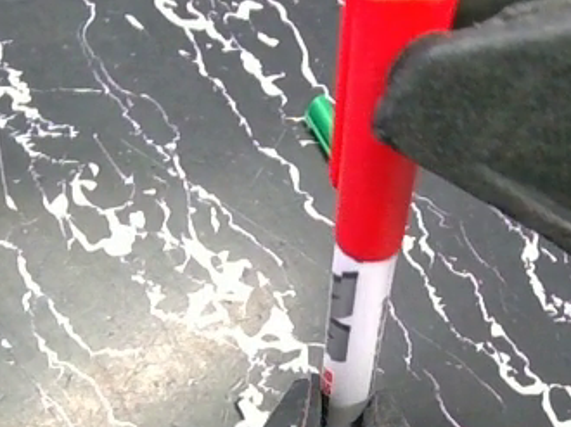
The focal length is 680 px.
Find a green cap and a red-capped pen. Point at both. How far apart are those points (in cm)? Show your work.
Green cap: at (319, 113), depth ≈ 35.3 cm
Red-capped pen: at (391, 7), depth ≈ 7.4 cm
Gap in the image plane ≈ 7.5 cm
Depth gap = 35.3 - 7.4 = 27.9 cm
Straight-line distance = √(gap in the image plane² + depth gap²) = √(7.5² + 27.9²) = 28.9 cm
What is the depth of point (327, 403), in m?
0.134
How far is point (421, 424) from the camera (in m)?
0.337
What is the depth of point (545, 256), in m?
0.395
